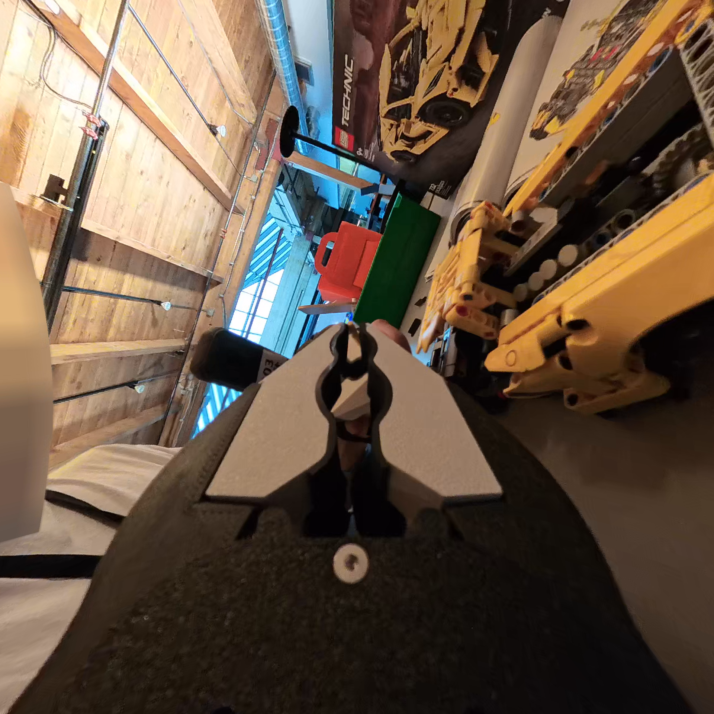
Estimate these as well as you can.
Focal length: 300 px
Work out how far pixel (74,82) is from the camera's viewpoint.
A) 43.0 inches B) 93.4 inches
B) 93.4 inches
Looking at this photo, what's the depth of pixel (555,25)?
A) 6.4 inches B) 33.2 inches C) 11.1 inches D) 19.2 inches
C) 11.1 inches
Pixel (694,457) is less than 8 inches from camera, true?
A) No B) Yes
B) Yes
